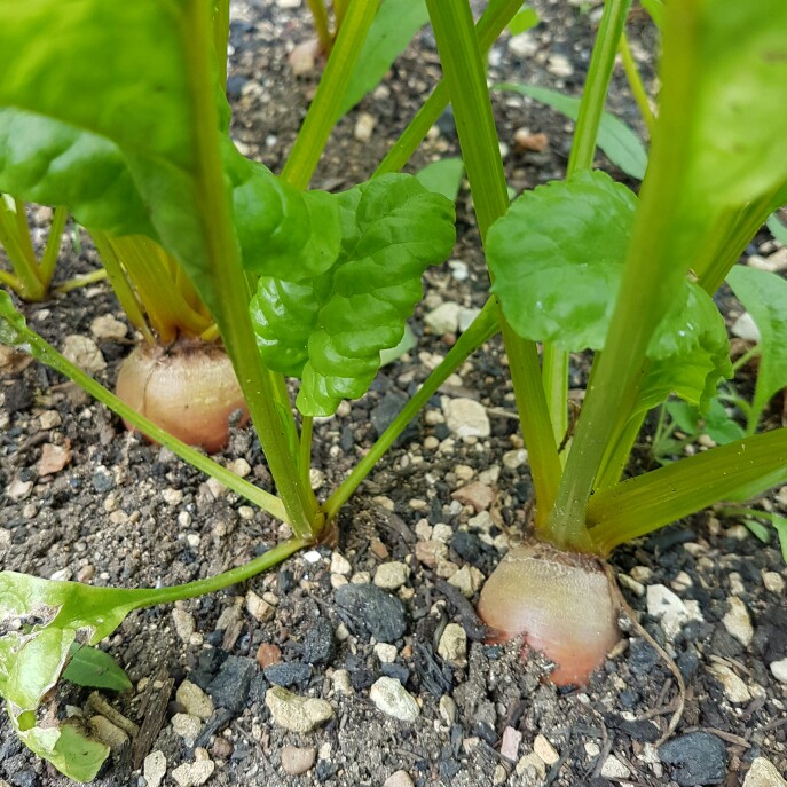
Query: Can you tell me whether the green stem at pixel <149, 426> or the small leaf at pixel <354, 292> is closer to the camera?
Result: The small leaf
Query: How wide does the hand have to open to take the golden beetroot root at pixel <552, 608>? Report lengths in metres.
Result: 0.052 m
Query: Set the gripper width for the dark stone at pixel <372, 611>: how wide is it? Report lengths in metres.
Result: 0.017 m
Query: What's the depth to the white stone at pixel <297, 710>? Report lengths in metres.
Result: 0.438 m
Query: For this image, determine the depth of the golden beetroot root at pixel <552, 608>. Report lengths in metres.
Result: 0.448 m
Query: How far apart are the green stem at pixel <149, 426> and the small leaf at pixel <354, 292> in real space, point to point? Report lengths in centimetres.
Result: 12.5 cm
